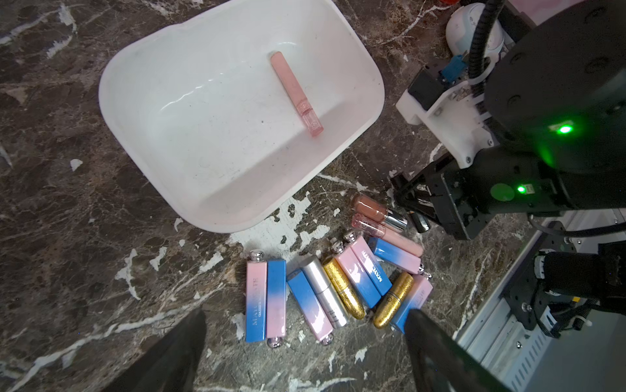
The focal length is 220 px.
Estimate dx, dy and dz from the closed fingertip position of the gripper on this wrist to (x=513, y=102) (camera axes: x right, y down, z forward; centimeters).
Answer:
(10.7, -9.5, 1.7)

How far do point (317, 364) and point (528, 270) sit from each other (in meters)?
0.372

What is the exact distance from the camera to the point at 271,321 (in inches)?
8.55

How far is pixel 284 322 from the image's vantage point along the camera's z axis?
22.1 centimetres

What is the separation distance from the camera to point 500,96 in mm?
119

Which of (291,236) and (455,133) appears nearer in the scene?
(455,133)

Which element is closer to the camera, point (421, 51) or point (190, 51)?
point (190, 51)

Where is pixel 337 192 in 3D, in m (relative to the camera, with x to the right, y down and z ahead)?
(0.041, -0.004, 0.283)

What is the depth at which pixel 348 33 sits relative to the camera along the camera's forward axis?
24.0 cm

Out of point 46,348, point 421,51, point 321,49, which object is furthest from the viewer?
point 421,51

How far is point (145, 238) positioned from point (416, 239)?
1.078 ft

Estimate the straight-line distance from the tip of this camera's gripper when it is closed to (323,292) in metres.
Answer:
0.150

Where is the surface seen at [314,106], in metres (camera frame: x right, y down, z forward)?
(0.011, -0.108, 0.284)

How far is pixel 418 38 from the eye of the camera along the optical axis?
0.369m

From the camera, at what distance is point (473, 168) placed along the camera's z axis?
7.57 inches

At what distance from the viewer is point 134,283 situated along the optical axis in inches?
8.03

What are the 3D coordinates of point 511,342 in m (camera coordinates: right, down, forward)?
(0.313, 0.209, 0.331)

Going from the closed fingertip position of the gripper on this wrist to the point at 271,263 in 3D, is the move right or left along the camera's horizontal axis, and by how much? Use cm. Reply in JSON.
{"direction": "left", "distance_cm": 3.5}

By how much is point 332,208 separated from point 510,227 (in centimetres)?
33.4

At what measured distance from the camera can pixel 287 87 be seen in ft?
0.868

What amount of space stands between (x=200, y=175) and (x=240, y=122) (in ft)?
0.234

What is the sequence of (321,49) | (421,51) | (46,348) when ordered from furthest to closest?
(421,51) > (321,49) > (46,348)

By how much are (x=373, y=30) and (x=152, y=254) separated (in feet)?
1.342

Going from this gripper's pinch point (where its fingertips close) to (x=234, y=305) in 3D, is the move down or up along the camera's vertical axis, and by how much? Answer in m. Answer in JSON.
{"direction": "down", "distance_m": 0.056}

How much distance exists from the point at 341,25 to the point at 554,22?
0.183 meters

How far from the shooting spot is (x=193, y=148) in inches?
9.17
